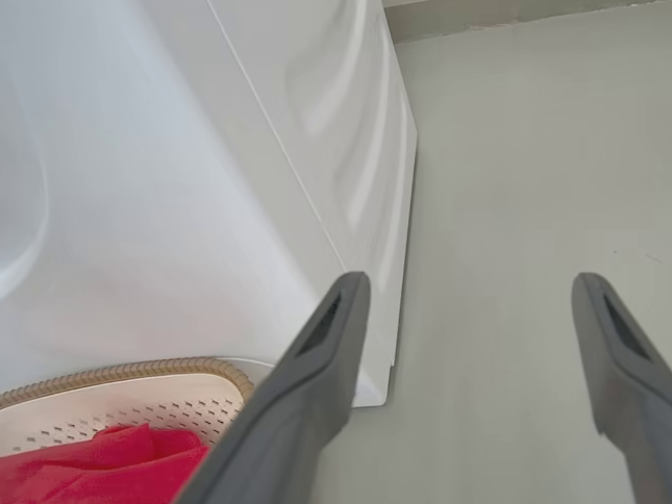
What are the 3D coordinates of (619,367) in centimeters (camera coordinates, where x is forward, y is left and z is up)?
(7.5, -4.5, -1.9)

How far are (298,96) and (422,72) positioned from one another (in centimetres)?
67.7

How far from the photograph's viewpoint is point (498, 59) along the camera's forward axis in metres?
0.930

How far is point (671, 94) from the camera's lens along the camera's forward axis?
2.313 ft

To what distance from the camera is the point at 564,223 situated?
1.990 feet

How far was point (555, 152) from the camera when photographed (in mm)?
703

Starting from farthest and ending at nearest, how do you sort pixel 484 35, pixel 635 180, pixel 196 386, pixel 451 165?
1. pixel 484 35
2. pixel 451 165
3. pixel 635 180
4. pixel 196 386

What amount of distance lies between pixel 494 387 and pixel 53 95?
0.421 m

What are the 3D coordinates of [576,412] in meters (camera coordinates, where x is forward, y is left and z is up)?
(0.447, -0.224, -0.153)

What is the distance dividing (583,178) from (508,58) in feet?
1.254

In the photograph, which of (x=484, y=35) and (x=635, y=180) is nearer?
(x=635, y=180)

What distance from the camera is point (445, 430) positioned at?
0.485 meters

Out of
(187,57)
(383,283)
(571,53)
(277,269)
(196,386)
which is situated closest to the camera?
(187,57)

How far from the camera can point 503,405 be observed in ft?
1.572

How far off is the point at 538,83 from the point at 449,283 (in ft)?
1.500

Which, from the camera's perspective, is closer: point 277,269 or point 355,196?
point 277,269

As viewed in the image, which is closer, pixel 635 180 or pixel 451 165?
pixel 635 180

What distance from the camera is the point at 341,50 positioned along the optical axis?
48.6 cm

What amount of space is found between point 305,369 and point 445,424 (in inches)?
17.48

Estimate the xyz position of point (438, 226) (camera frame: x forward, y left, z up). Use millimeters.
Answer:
(674, -135, 35)

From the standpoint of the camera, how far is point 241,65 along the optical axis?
1.012ft

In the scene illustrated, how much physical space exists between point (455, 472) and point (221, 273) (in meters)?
0.276

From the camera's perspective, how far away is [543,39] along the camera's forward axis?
3.066 ft
